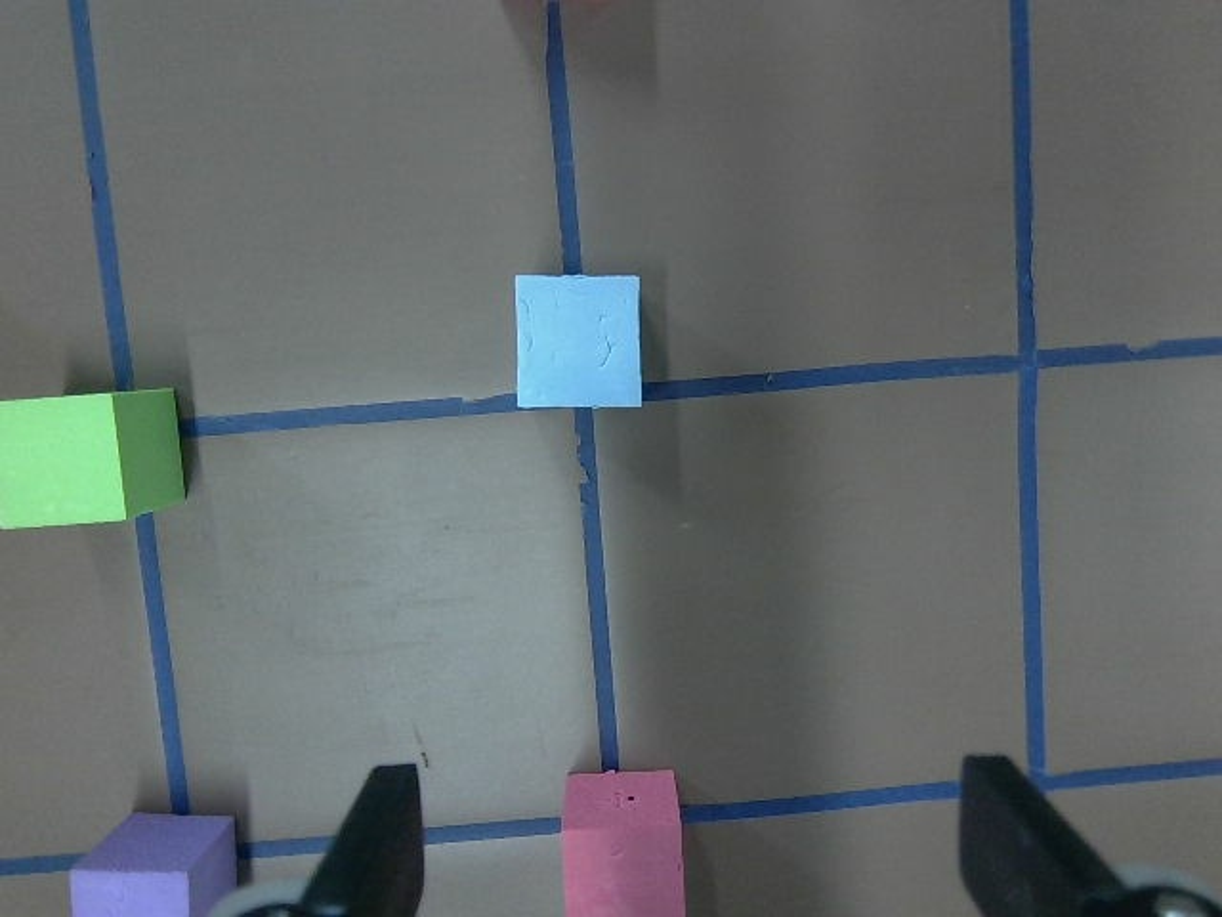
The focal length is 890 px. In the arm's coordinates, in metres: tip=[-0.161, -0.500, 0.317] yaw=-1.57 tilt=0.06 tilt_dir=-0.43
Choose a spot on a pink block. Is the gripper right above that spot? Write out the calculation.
Pink block: pixel (621, 831)
Going straight down, the gripper lands at: (628, 534)
Offset right in the picture ≈ -0.008 m
Offset up in the picture ≈ -0.140 m
Picture right, in the arm's axes = (cos(yaw), sin(yaw)) = (cos(-1.57), sin(-1.57)) = (0.001, -1.000)
Picture up, in the arm's axes = (-sin(yaw), cos(yaw)) = (1.000, 0.001)
Move = offset right * picture right + offset up * picture up = -0.008 * (0.001, -1.000) + (-0.140) * (1.000, 0.001) = (-0.140, 0.008) m
Target = tip + move = (-0.161, -0.500) + (-0.140, 0.008) = (-0.301, -0.492) m
Distance to move = sqrt((-0.140)^2 + 0.008^2) = 0.140 m
Lined up (within 0.02 m)? 0.140 >= 0.02, so no
